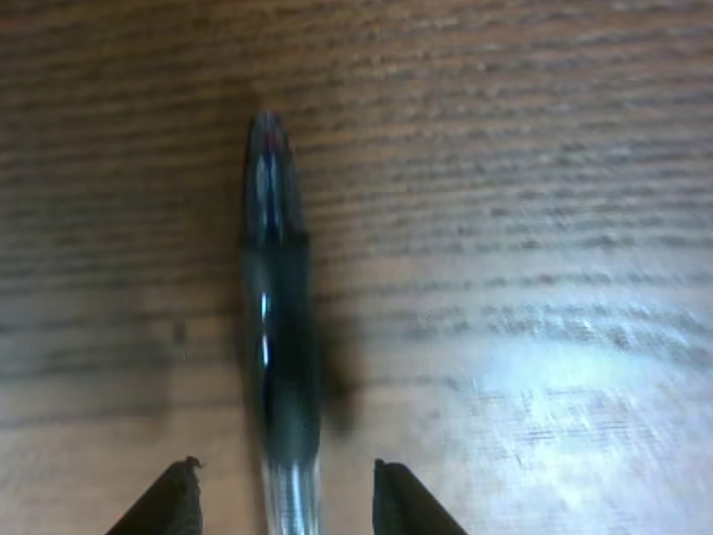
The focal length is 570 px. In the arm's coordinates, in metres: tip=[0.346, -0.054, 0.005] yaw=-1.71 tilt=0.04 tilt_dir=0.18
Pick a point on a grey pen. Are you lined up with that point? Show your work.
Grey pen: pixel (282, 352)
Going straight down, the gripper lands at: (290, 457)
Error right in the image: about -0.002 m
Error up in the image: about 0.022 m
Image right, in the arm's axes = (cos(yaw), sin(yaw)) = (cos(-1.71), sin(-1.71)) = (-0.139, -0.990)
Image up, in the arm's axes = (-sin(yaw), cos(yaw)) = (0.990, -0.139)
Move = error right * image right + error up * image up = -0.002 * (-0.139, -0.990) + 0.022 * (0.990, -0.139) = (0.022, -0.001) m
Target = tip + move = (0.346, -0.054) + (0.022, -0.001) = (0.368, -0.055) m
Distance to move = sqrt(0.022^2 + (-0.001)^2) = 0.022 m
Lined up (within 0.02 m)? 0.022 >= 0.02, so no
